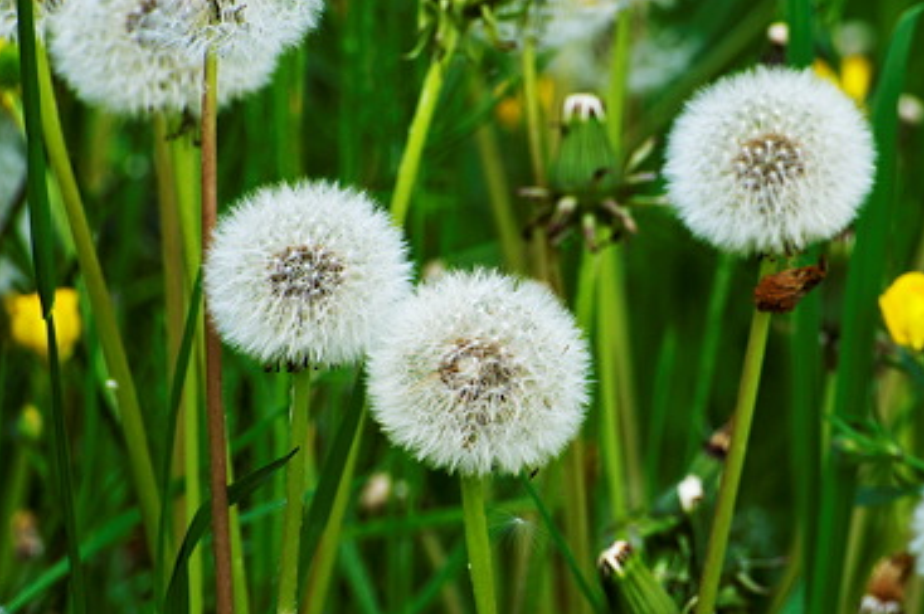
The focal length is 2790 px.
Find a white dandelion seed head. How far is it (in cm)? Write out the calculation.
Position in the image: (169, 23)
Edges: (51, 28), (315, 18)
Apparent span = sqrt((315 - 51)^2 + (28 - 18)^2) = 264 px
Actual span: about 5.1 cm
Distance = focal length * actual span / apparent span = 2790 * 5.1 / 264 = 53.9 cm
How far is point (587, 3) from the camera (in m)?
0.65
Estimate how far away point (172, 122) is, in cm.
53.8
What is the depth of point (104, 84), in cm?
53.8
